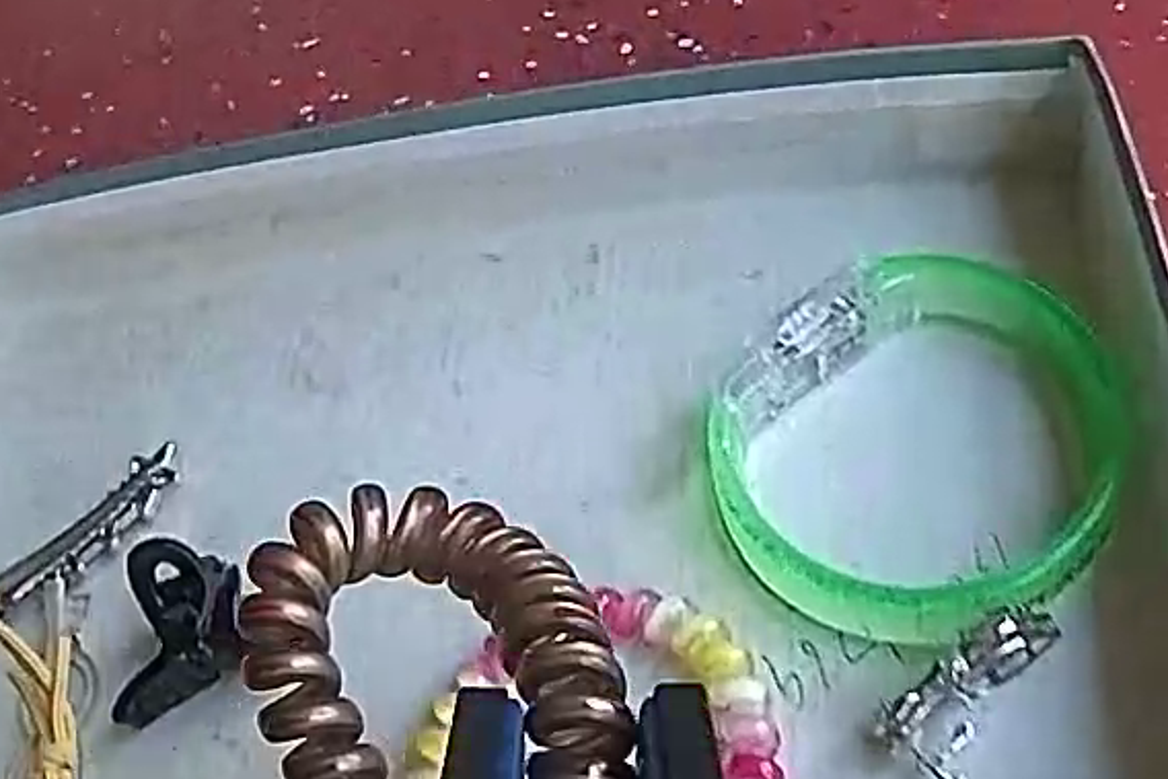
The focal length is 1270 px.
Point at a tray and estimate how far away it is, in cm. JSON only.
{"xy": [504, 301], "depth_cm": 26.7}
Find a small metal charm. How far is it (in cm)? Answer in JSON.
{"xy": [928, 718], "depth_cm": 18.6}
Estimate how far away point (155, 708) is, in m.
0.226
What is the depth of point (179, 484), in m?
0.262
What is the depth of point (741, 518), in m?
0.211
